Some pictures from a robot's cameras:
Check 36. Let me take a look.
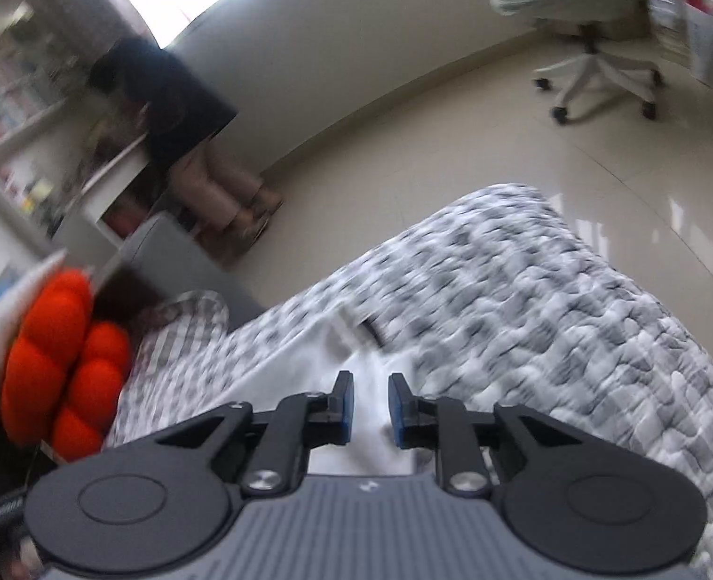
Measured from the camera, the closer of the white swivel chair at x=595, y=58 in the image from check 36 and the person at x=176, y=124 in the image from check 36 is the white swivel chair.
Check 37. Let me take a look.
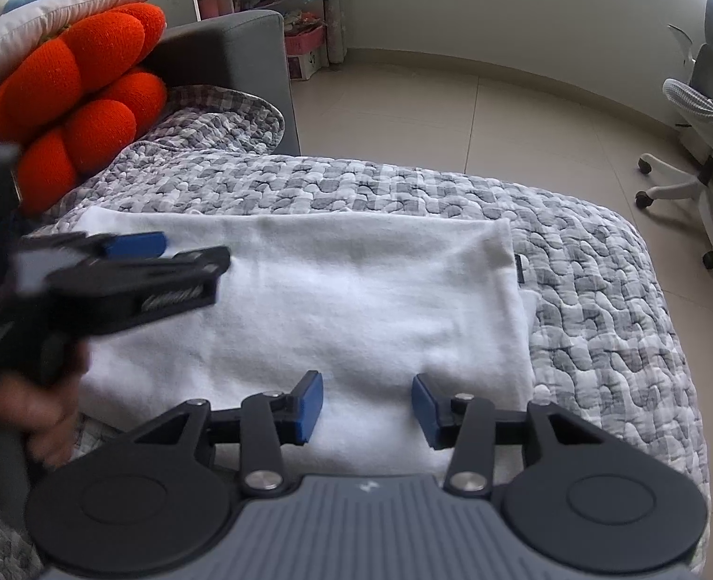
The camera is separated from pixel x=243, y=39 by 43.4 cm.
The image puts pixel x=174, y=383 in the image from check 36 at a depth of 41.0 cm.
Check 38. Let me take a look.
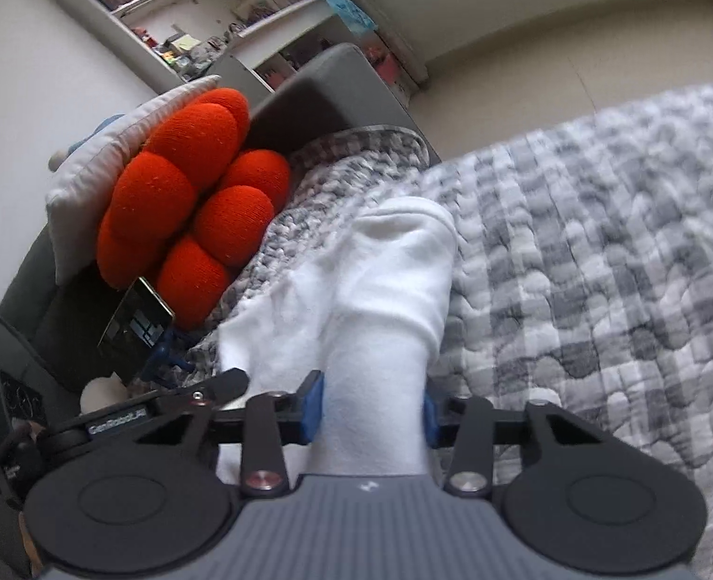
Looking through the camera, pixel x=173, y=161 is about 38.4 cm away.
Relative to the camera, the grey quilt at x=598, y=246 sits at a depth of 14.8 cm.
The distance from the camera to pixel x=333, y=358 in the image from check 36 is 25.0 cm.
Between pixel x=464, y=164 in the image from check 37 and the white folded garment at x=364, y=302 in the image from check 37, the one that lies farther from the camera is pixel x=464, y=164 in the image from check 37.
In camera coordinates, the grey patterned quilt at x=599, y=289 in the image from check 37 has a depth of 21.3 cm.
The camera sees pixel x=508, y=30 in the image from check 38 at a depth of 129.4 cm.
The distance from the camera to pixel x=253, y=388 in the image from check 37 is 17.0 cm.
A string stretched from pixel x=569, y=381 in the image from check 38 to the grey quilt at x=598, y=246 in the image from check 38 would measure 7.4 cm.
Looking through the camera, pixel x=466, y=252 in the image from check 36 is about 27.0 cm away.
